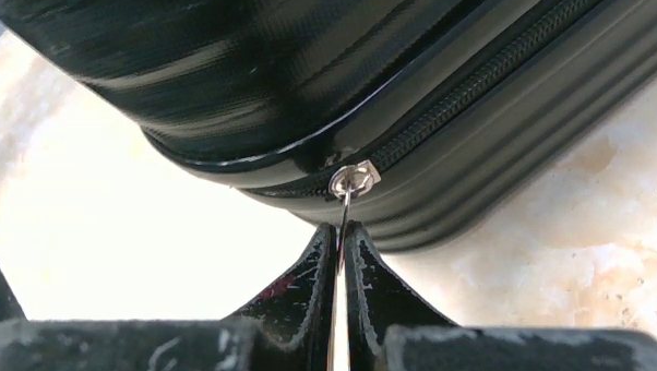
* **the spot at column 576, row 82 vs the spot at column 178, row 108 nearer:** The spot at column 178, row 108
* **closer to camera (the luggage at column 275, row 32 vs the spot at column 271, row 232):** The luggage at column 275, row 32
* **point-to-point distance the luggage at column 275, row 32–the spot at column 576, row 82:** 13.1cm
